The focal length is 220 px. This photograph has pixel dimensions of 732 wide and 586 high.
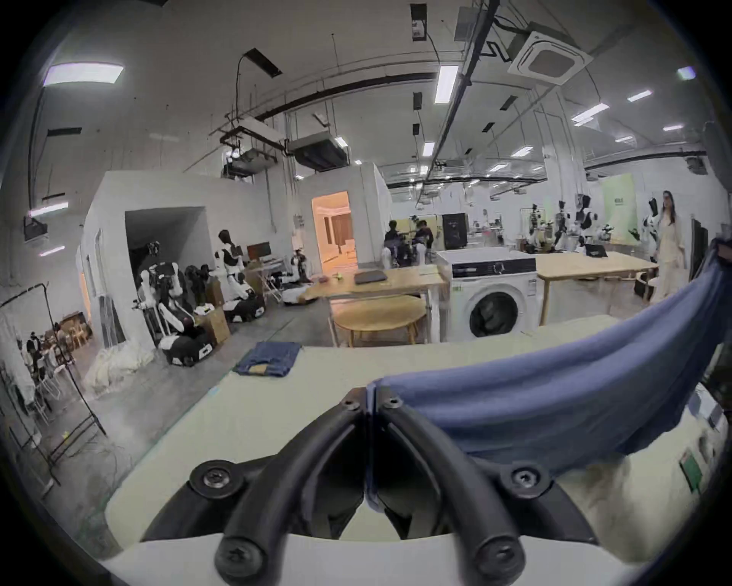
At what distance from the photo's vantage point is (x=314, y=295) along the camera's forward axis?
141.5cm

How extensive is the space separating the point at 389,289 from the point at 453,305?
40.0cm

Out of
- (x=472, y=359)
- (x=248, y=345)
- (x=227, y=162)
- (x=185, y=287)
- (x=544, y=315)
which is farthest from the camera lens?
(x=227, y=162)

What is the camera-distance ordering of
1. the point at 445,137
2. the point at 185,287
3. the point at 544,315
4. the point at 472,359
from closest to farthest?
the point at 472,359 → the point at 544,315 → the point at 185,287 → the point at 445,137

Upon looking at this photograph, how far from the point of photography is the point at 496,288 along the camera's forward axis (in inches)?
45.28

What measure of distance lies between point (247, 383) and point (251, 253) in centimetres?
467.0

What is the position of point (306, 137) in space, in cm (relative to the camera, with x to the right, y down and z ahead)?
(-138.8, -363.3, 408.5)

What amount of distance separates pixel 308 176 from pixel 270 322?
16.167ft

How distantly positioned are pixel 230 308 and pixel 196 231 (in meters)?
2.383

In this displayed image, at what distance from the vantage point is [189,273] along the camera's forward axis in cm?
350.6

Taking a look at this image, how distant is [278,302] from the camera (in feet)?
13.630

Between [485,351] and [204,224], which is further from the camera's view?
[204,224]

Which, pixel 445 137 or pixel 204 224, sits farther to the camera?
pixel 445 137

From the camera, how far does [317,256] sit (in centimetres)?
644.3

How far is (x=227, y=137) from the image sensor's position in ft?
9.966

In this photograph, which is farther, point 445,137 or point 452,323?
point 445,137

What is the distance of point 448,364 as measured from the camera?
0.740 m

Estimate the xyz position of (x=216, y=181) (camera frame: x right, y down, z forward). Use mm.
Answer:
(-3486, -2627, 3830)

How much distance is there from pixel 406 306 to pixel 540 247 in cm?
535.8

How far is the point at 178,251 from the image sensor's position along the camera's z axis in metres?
3.912

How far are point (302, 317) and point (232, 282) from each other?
1.375m

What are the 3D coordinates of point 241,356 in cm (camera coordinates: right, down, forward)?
(-141.8, 70.6, 213.5)

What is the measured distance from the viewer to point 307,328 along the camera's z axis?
2.730 metres
